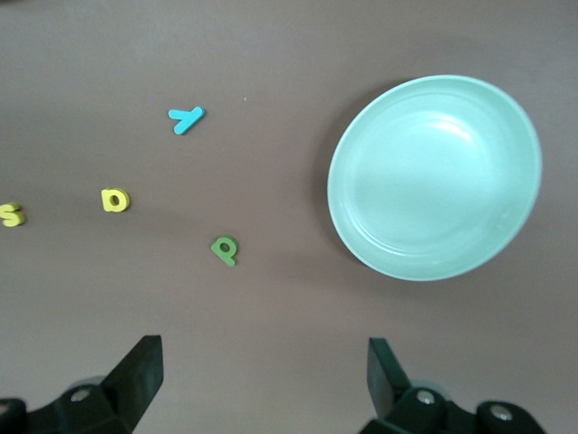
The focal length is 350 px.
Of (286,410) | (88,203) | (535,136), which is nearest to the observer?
(535,136)

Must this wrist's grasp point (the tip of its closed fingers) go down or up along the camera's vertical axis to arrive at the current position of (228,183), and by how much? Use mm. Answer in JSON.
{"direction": "up", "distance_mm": 95}

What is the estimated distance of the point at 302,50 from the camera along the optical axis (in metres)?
0.32

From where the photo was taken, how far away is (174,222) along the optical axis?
14.83 inches

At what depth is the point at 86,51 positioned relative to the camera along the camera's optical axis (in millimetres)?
324

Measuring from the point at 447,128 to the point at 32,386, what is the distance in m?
0.59

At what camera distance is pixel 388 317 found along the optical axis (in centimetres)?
40.6

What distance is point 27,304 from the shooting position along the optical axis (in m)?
0.41

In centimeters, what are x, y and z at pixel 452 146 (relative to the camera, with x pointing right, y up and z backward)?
(15.6, 6.9, -33.8)

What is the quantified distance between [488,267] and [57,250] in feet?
1.58

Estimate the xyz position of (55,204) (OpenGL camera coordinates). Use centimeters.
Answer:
(-25.4, 1.5, -37.4)

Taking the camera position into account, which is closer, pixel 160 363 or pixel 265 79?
pixel 160 363

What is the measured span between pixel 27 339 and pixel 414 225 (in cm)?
48.5

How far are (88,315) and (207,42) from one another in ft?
1.11

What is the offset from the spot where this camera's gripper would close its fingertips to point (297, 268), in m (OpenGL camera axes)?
(0.018, 0.005, -0.226)

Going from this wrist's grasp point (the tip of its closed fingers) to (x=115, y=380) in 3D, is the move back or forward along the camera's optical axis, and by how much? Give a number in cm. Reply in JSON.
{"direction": "back", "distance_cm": 5.0}

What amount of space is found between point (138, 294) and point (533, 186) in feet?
1.42

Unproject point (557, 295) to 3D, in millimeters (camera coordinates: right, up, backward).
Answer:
(300, -86, -390)

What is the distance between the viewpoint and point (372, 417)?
17.84 inches

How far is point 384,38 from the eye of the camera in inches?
12.38

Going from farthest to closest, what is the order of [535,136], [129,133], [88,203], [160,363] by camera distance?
[88,203] → [129,133] → [535,136] → [160,363]

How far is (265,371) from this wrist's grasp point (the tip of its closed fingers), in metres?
0.30

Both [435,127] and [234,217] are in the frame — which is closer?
[435,127]

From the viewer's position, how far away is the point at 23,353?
1.441ft

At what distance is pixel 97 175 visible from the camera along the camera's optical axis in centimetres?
36.2

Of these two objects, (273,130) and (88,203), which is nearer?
(273,130)

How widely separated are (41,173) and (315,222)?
0.962ft
